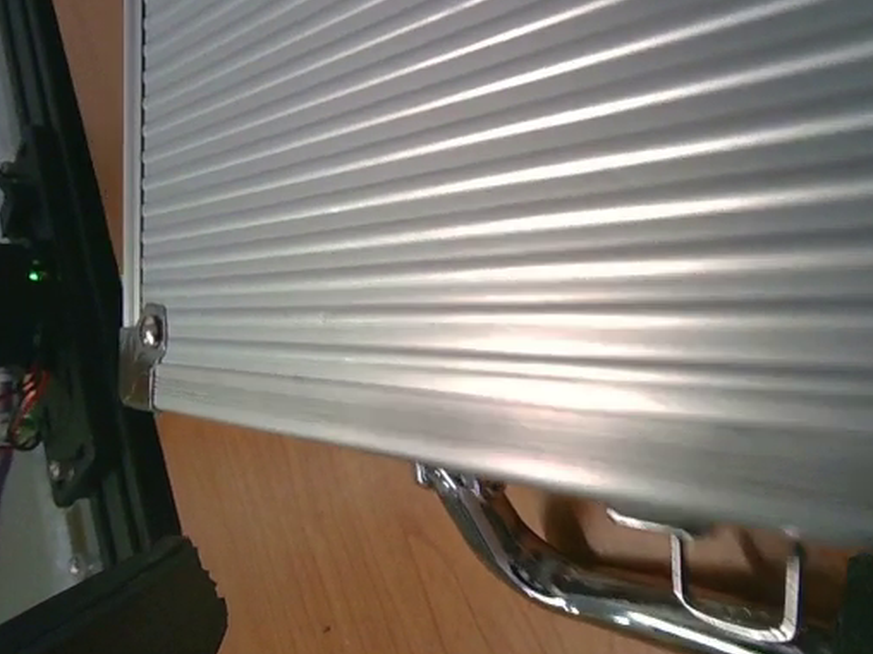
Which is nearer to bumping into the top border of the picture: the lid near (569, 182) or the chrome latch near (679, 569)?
The lid

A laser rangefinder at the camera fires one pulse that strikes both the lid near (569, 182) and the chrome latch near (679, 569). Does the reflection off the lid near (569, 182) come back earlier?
Yes

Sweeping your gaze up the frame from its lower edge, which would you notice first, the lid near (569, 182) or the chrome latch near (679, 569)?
The chrome latch

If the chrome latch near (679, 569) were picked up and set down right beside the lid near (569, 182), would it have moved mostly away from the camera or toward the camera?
Toward the camera

